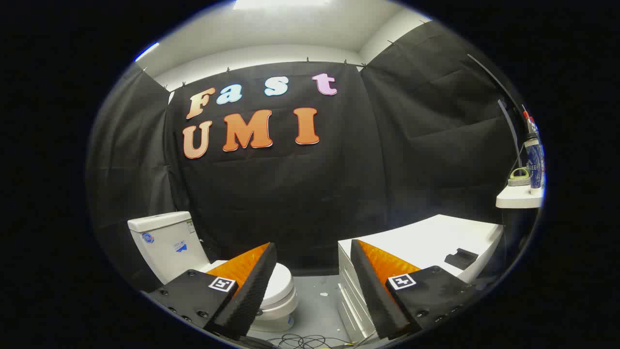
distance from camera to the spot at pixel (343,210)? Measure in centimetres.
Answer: About 123.1 cm.
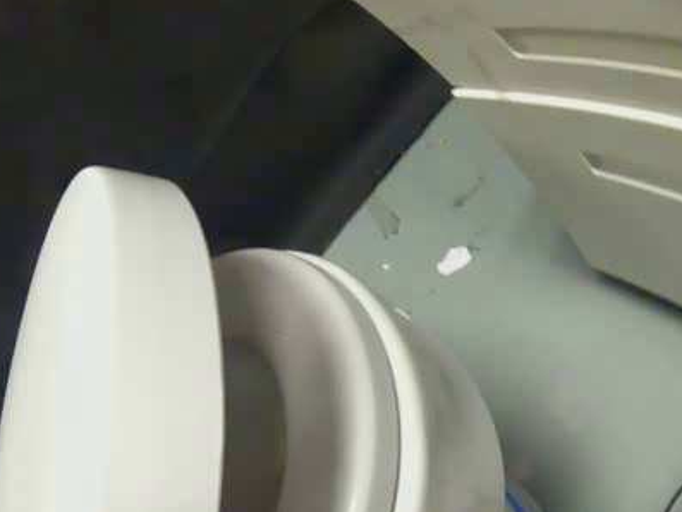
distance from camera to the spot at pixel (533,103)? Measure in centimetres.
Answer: About 41.2 cm.
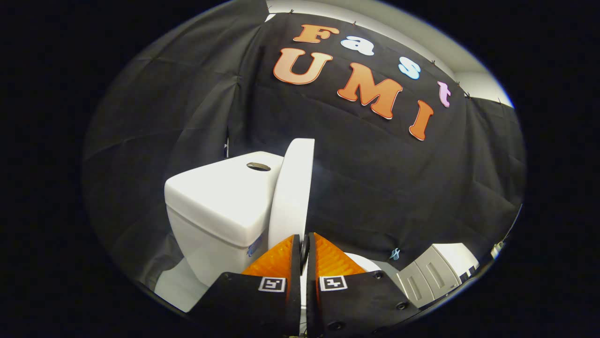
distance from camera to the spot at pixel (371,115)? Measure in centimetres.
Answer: About 88.5 cm.
